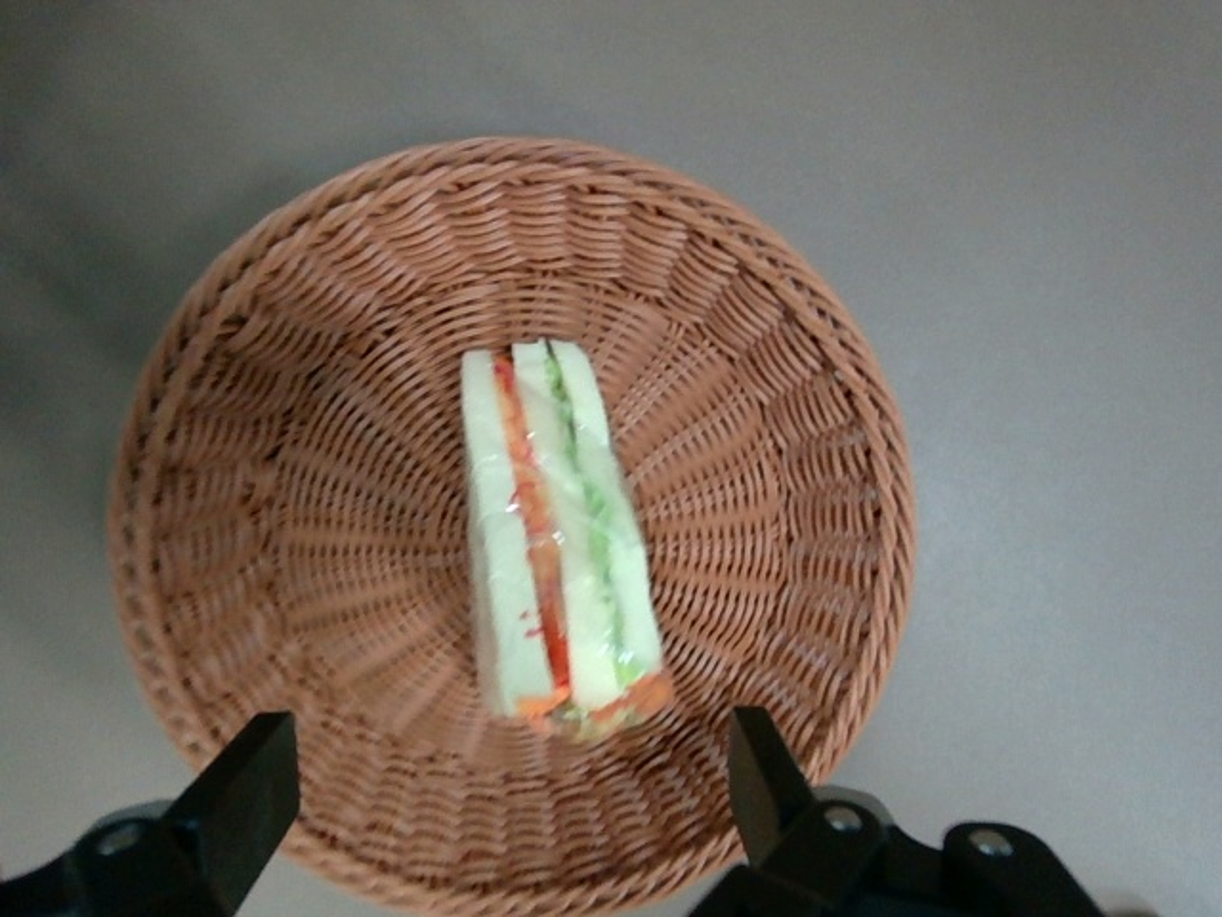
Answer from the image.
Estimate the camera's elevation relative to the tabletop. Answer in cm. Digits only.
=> 31.8
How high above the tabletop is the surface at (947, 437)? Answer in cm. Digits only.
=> 0.0
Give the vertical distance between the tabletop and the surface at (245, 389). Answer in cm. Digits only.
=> 3.4
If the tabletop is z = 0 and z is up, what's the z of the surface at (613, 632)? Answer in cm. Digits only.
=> 12.5
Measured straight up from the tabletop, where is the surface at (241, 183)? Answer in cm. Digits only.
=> 0.0
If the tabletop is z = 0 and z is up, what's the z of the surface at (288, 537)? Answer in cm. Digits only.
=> 1.6
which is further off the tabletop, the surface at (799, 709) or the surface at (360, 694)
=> surface at (799, 709)
